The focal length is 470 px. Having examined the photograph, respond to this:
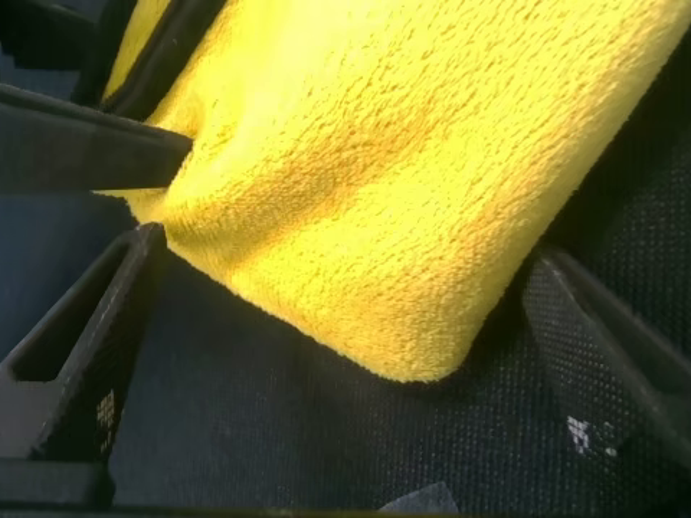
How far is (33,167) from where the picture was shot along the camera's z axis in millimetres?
97

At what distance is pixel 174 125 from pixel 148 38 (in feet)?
0.100

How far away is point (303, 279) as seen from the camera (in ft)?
0.363

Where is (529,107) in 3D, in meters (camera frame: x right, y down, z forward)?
(0.033, -0.028, 0.089)

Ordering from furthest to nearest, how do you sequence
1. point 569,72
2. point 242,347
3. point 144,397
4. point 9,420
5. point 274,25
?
point 144,397, point 242,347, point 274,25, point 569,72, point 9,420

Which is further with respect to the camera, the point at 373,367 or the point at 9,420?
the point at 373,367

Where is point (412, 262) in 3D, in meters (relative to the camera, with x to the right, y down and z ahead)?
(0.014, 0.001, 0.099)

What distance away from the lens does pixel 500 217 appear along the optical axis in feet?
0.310

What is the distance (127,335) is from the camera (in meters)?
0.092

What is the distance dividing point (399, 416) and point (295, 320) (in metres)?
0.047

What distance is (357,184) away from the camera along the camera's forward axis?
0.103m

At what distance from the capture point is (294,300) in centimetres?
11.3

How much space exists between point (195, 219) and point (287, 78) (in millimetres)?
41

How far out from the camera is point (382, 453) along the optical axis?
140mm

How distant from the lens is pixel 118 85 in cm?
13.1

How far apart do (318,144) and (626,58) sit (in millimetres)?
56

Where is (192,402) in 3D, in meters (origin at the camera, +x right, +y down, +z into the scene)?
(-0.060, 0.056, 0.178)

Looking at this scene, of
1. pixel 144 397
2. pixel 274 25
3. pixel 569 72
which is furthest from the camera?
pixel 144 397

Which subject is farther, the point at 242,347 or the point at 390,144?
the point at 242,347

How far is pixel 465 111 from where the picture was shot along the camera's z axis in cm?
9.4

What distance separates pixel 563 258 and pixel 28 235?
273 mm

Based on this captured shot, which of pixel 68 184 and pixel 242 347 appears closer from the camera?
pixel 68 184

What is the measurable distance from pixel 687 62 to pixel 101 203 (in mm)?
226
